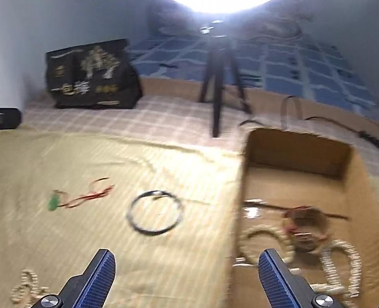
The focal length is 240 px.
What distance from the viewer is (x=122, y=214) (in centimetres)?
29.7

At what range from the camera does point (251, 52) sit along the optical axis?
2.936 feet

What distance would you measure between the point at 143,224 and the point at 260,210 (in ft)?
0.48

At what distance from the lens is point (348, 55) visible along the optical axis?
1.26 metres

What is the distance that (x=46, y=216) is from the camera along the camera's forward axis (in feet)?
0.97

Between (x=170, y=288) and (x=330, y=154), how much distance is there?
0.934 ft

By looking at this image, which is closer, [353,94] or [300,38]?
[353,94]

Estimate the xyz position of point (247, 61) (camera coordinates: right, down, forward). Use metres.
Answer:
(0.205, -0.334, 0.805)

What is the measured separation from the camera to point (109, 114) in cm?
49.7

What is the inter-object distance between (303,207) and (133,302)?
22.6 cm

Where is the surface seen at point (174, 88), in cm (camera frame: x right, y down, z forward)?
(-3.5, -16.2, 58.0)

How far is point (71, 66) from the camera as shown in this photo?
49.0 centimetres

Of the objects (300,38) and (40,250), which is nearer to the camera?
(40,250)

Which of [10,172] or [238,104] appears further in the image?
[238,104]

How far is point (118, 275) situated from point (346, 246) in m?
0.27

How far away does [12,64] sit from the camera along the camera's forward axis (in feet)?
1.65

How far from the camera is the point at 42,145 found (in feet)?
1.39

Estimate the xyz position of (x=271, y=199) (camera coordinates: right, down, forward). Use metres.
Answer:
(0.108, 0.058, 0.300)

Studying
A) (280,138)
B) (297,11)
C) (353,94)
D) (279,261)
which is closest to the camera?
(279,261)

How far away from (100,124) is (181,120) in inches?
6.43

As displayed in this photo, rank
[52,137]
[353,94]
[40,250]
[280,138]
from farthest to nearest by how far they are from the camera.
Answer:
[353,94] > [52,137] > [280,138] > [40,250]

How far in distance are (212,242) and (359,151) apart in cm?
35.1

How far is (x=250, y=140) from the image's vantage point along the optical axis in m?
0.33
